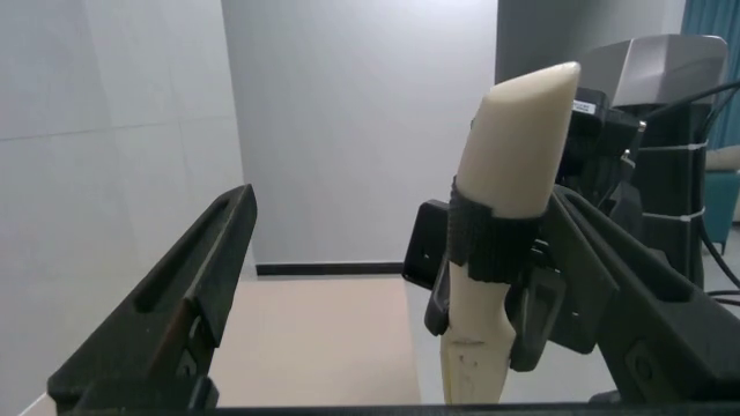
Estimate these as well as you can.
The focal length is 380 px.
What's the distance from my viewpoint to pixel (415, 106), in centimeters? 148.9 centimeters
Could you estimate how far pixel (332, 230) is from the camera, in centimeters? 163.0 centimeters
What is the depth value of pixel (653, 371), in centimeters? 7.3 centimeters
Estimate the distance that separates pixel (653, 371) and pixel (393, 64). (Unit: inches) 58.9 inches
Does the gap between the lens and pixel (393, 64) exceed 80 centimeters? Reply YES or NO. YES
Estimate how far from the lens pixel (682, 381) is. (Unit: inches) 2.6 inches
